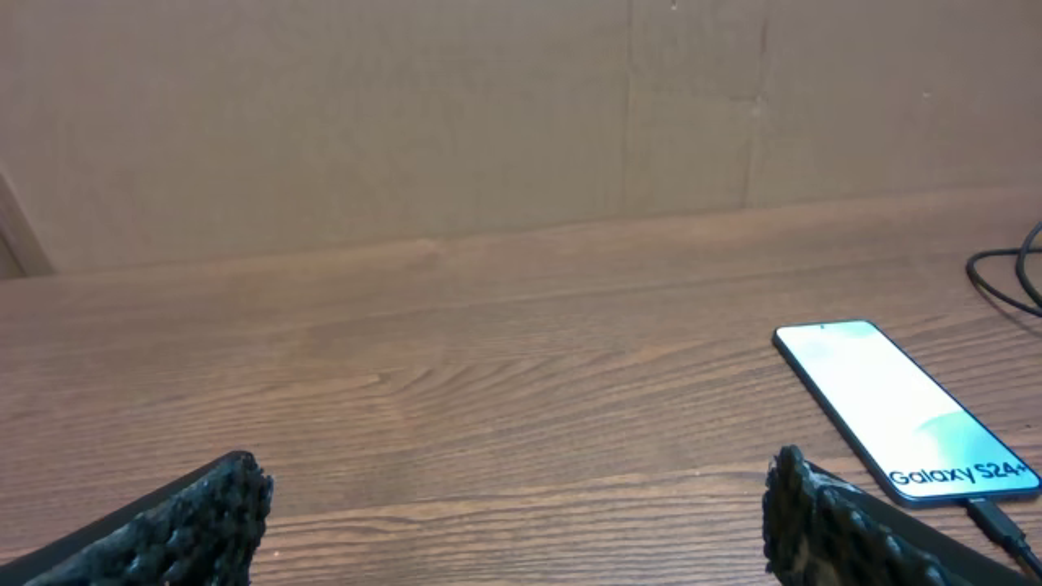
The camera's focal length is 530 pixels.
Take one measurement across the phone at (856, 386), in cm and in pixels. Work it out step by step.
True span ~ 15.4 cm
Endpoints: (791, 326), (976, 495)
Apparent span = sqrt((976 - 791)**2 + (495 - 326)**2) = 251 px
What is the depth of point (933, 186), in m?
0.646
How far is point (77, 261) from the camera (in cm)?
61.2
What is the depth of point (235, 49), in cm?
52.1
